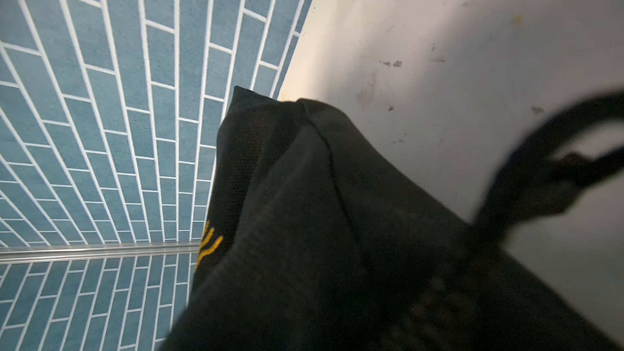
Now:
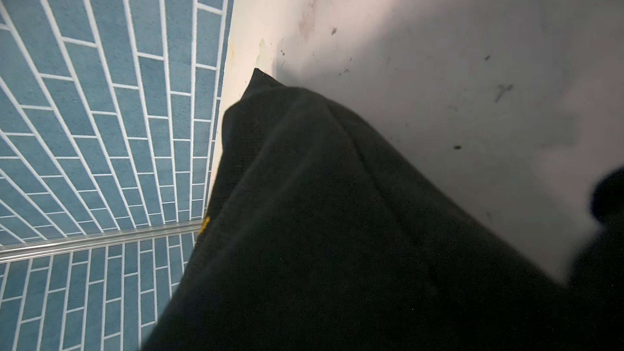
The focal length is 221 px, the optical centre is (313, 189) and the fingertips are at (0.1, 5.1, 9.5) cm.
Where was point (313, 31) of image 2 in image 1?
[370, 104]
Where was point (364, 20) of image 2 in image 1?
[420, 106]
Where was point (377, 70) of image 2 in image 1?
[429, 146]
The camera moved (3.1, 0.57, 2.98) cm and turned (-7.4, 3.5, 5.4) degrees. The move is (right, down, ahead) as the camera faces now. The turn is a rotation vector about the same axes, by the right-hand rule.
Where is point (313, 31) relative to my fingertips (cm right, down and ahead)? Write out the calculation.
Same point in image 1: (370, 104)
Lens distortion: small
With the camera's turn undone = (370, 104) rotated by (7.4, -3.5, -5.4) degrees = (349, 66)
Parallax in x = 349 - 313 = 36 px
Pixels from centre = 349 - 313 = 36 px
Depth = (focal length · move right - pixels from centre · move ahead) / parallax = (221 · 3.1 - 36 · 2.98) / 36 = (685.1 - 107.28) / 36 = 577.82 / 36 = 16.1 cm
Right of the camera ≈ 0.0 cm
Down from the camera ≈ -10.8 cm
Offset = (right, down, depth) - fingertips = (0.0, -10.8, 16.1) - (0.1, 5.1, 9.5) = (-0.1, -15.9, 6.6) cm
Between the fingers? no
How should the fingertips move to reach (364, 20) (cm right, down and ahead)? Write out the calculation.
Same point in image 1: (420, 106)
Lens distortion: small, but non-square pixels can throw off triangulation
Depth by eye ≈ 11.9 cm
Right of the camera ≈ 2.7 cm
Down from the camera ≈ -8.5 cm
Offset = (right, down, depth) - fingertips = (2.7, -8.5, 11.9) - (0.1, 5.1, 9.5) = (2.6, -13.6, 2.4) cm
Between the fingers? no
